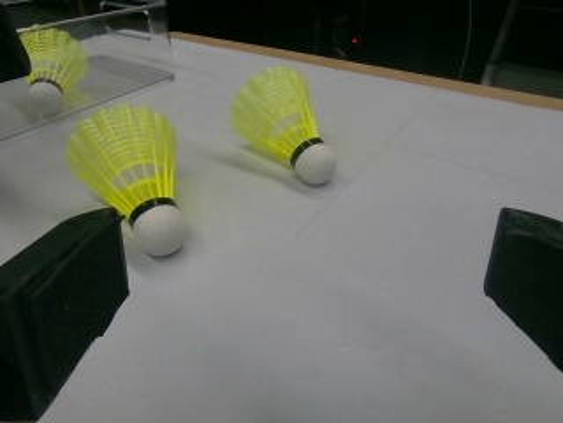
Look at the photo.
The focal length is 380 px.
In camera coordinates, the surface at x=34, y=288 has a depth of 6 cm.
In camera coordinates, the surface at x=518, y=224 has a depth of 8 cm.
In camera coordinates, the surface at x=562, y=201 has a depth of 24 cm.
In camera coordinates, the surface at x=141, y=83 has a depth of 40 cm.
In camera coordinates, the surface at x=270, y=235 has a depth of 21 cm.
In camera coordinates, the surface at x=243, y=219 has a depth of 22 cm.
